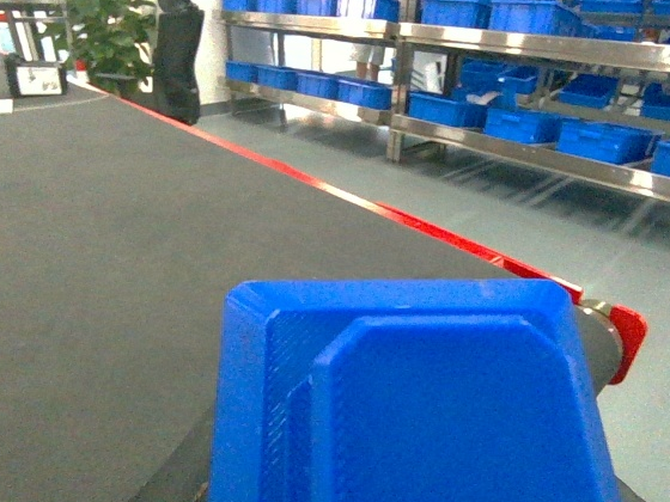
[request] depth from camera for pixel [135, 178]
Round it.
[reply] About 32 inches.
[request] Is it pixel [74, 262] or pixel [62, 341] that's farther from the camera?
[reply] Pixel [74, 262] lies farther out.
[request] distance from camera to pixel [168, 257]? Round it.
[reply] Around 23 inches.
